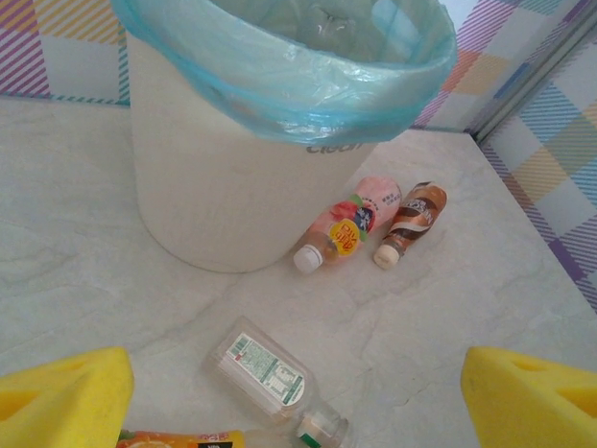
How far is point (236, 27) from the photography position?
0.196 metres

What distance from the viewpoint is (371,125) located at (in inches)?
10.04

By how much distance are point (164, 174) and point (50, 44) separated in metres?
0.298

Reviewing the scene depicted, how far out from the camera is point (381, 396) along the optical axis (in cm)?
42.4

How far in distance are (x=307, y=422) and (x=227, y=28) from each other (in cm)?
32.6

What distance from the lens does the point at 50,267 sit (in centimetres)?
37.8

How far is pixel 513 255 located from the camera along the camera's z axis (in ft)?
2.165

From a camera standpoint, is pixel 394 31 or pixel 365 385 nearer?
pixel 394 31

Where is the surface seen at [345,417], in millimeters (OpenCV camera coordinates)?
(49, 205, 396)

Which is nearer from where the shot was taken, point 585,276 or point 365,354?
point 365,354

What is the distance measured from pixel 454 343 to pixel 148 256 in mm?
406

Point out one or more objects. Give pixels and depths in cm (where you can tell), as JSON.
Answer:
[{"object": "pink bottle", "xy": [352, 219], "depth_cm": 47.5}, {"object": "clear bottle", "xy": [266, 372]}, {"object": "brown bottle", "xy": [410, 222], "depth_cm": 54.0}]

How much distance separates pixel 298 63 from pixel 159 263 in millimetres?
298

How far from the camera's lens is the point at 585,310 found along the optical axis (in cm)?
64.4

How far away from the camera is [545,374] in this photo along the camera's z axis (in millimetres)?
74

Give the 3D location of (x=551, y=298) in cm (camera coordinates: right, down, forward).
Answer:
(42.3, 12.5, 62.8)

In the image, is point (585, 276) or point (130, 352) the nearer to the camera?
point (130, 352)

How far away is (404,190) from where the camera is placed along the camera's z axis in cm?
65.5
